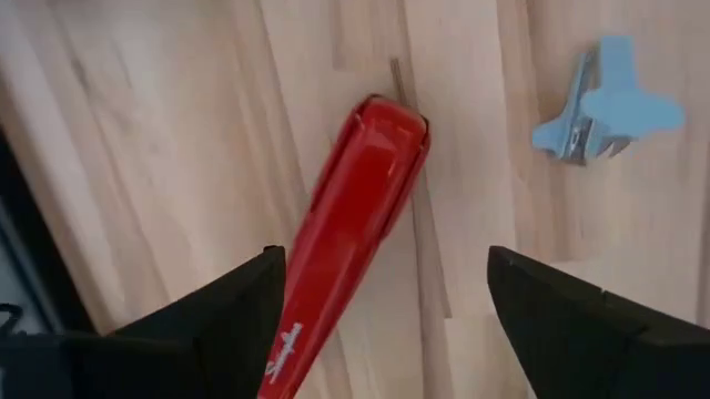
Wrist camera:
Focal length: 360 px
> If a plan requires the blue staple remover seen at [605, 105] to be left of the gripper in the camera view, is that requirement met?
no
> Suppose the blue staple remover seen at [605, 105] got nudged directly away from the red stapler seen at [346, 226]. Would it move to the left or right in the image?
right
